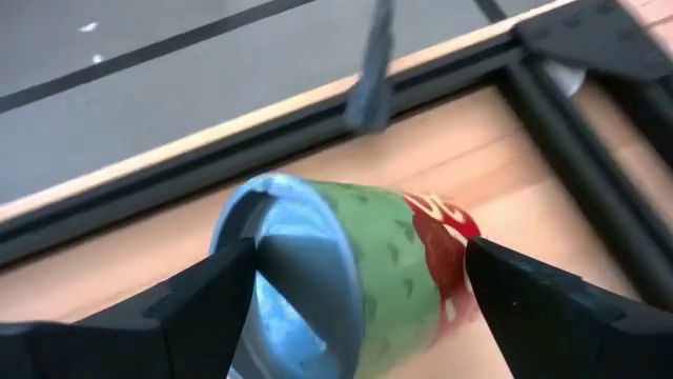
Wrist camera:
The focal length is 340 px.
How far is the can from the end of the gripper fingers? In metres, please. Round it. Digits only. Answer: 0.02
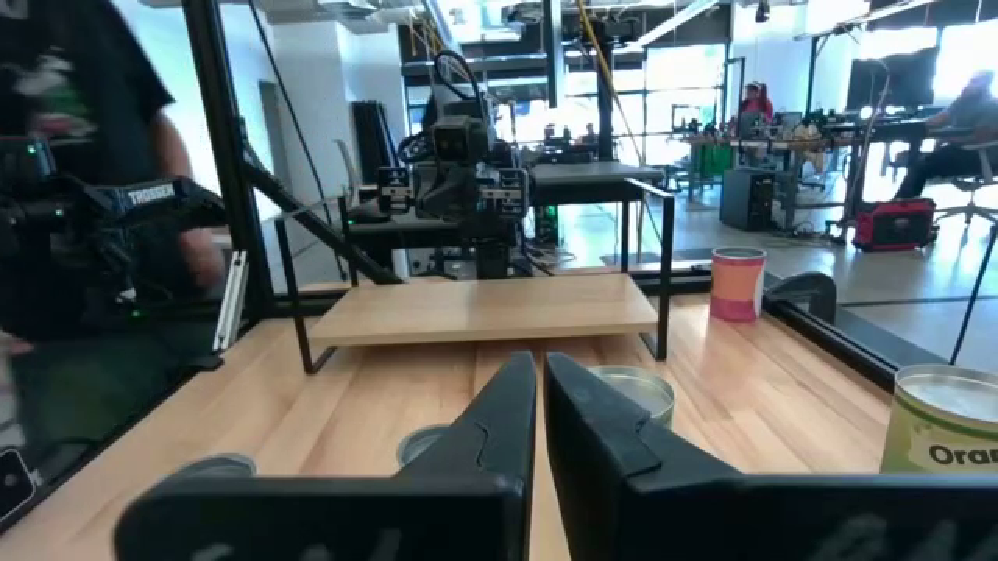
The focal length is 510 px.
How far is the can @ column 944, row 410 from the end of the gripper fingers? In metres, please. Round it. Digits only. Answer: 0.29
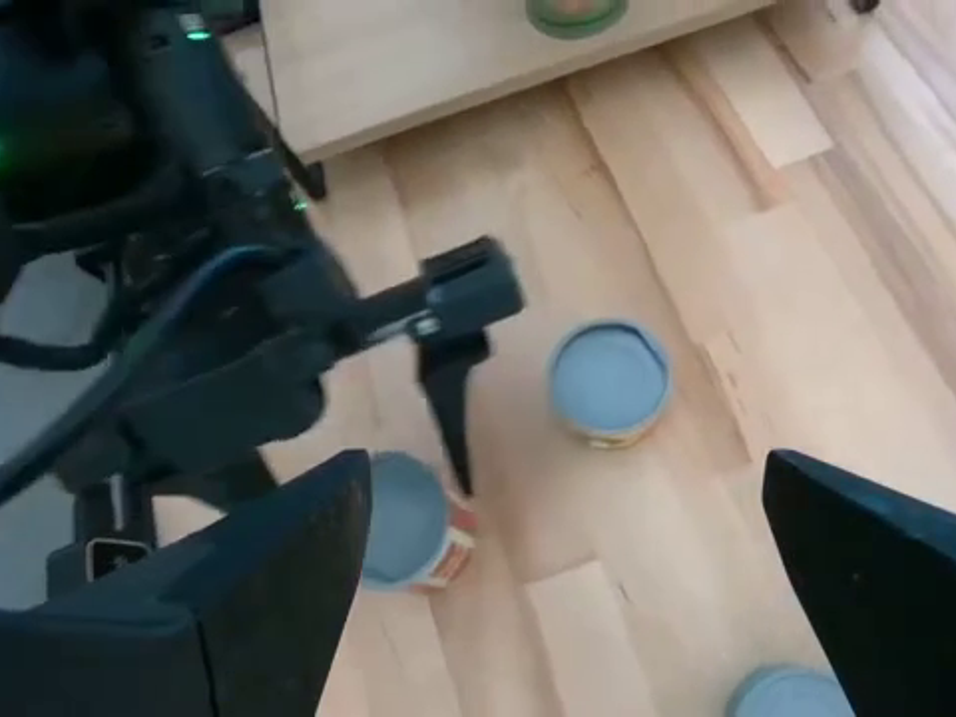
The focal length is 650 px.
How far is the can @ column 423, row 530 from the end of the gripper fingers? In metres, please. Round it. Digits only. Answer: 0.21
